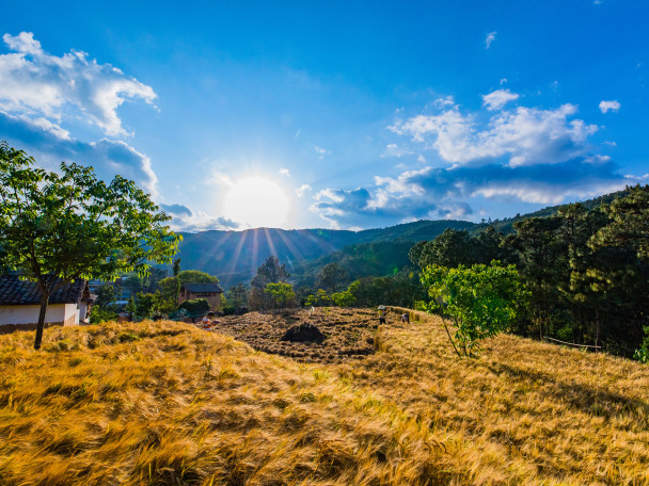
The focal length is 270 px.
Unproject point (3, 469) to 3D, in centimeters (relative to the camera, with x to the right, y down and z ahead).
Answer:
(-226, 162, 208)

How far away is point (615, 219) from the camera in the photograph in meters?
20.1

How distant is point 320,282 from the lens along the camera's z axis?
3139 inches

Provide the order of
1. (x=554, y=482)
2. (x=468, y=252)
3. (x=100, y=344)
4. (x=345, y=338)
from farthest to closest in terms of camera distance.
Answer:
1. (x=468, y=252)
2. (x=345, y=338)
3. (x=100, y=344)
4. (x=554, y=482)

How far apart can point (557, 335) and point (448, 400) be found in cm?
3587

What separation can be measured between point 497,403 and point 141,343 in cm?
1012

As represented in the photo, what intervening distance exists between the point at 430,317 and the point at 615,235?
1690cm

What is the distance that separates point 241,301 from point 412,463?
235 feet

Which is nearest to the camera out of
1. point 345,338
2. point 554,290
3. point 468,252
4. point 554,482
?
point 554,482

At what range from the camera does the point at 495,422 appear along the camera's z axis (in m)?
5.79

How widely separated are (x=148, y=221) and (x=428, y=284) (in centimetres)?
1086

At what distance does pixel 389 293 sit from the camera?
54.7 meters

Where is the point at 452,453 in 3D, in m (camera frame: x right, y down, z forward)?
(1.58, 2.59, 3.22)

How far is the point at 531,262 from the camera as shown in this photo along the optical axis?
30.1 meters

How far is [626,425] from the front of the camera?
18.9 ft

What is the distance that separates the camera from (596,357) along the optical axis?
42.5 ft

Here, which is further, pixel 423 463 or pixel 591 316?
pixel 591 316

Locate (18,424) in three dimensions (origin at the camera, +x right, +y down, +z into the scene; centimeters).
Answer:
(-287, 173, 275)

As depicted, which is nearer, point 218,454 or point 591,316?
point 218,454

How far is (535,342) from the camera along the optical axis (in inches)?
682

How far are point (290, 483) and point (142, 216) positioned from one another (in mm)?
8413

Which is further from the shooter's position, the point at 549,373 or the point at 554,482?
the point at 549,373

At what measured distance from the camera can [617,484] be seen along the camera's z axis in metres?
3.71
